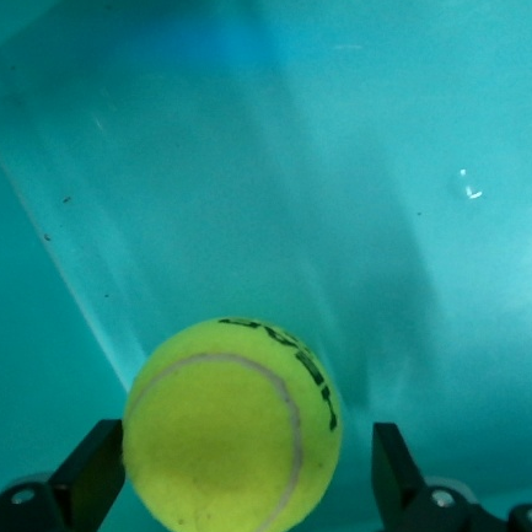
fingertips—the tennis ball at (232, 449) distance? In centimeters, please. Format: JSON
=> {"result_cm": 4.0}
